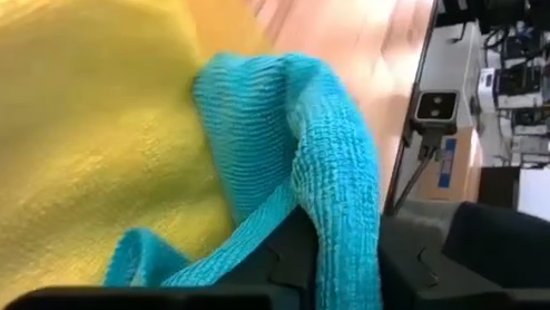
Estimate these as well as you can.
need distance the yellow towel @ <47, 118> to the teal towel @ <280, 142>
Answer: Around 0.080 m
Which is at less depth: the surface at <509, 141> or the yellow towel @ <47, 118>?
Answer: The yellow towel @ <47, 118>
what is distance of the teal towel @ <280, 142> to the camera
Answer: Around 0.137 m
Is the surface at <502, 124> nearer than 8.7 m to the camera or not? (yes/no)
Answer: Yes
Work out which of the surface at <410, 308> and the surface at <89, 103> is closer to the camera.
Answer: The surface at <410, 308>
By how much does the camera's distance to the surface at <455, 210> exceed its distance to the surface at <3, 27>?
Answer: Around 0.699 m
